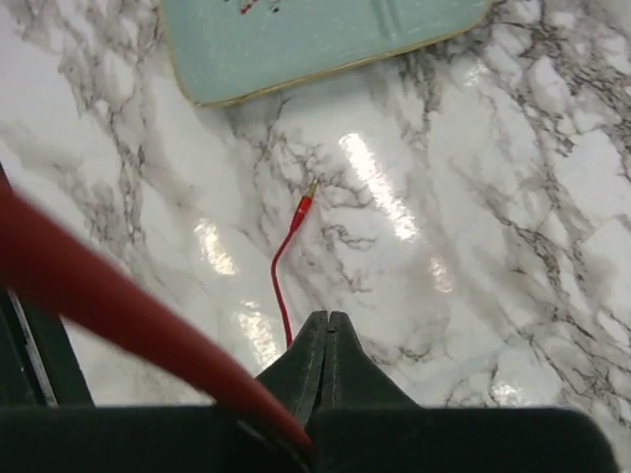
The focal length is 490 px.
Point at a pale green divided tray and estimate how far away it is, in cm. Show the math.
Location: (254, 26)
Edge pixels: (165, 31), (462, 31)
Size in pixels = 462 − 165 = 297 px
True size ≈ 20.1 cm
Distance = focal length × true size / size in pixels = 490 × 20.1 / 297 = 33.2 cm
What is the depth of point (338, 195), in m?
0.324
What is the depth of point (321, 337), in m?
0.118
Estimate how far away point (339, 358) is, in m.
0.103
